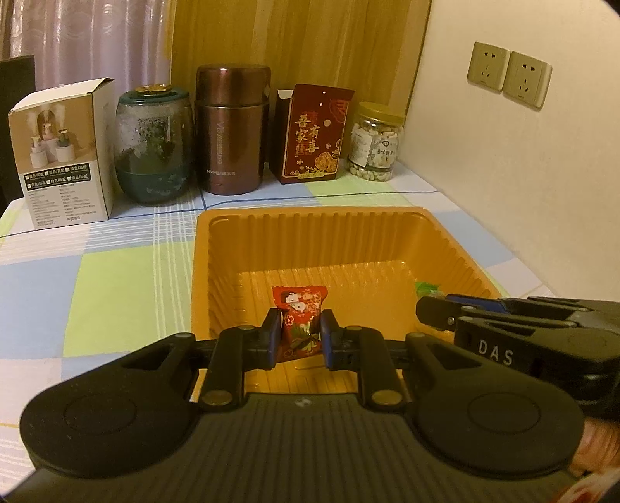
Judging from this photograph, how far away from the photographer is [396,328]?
10.63 inches

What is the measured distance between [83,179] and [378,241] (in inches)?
14.93

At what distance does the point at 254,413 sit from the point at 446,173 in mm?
599

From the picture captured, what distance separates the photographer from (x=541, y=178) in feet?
1.130

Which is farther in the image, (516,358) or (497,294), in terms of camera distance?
(497,294)

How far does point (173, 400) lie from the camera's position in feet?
0.181

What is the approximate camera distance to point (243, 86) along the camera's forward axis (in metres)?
0.344

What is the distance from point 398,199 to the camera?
1.609 ft

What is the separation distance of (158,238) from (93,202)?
112mm

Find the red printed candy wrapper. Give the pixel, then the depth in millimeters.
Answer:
(300, 321), 144 millimeters

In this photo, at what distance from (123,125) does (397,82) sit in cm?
53.1

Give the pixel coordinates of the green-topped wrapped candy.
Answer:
(426,287)

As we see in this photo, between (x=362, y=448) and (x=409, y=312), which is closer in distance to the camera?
(x=362, y=448)

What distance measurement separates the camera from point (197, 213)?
0.381 m

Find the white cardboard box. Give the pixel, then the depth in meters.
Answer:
[62,155], 0.252 meters

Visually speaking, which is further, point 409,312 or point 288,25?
point 288,25

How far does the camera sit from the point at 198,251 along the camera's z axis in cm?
22.9

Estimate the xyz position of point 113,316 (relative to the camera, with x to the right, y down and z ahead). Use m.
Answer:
(-0.181, 0.068, 0.229)

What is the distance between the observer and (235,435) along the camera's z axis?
1.88 inches

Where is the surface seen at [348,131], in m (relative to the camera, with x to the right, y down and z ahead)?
(0.092, -0.229, 0.548)
